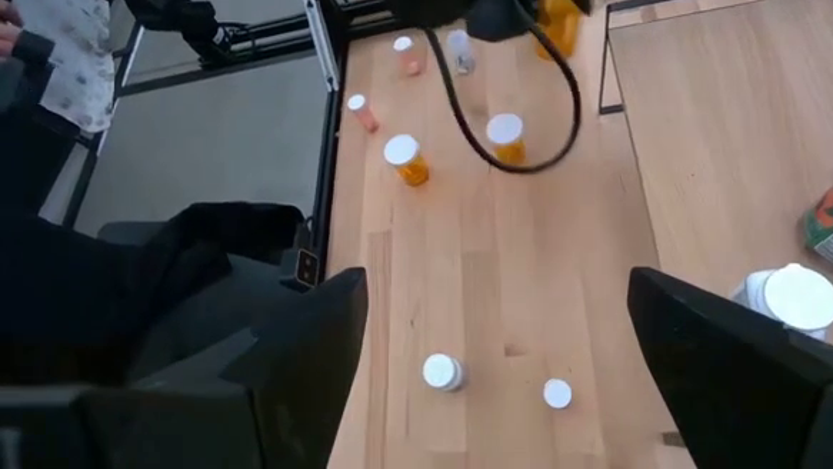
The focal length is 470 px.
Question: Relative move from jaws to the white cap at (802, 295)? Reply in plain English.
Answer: 204 mm to the right, 94 mm down and 156 mm forward, relative to the hand.

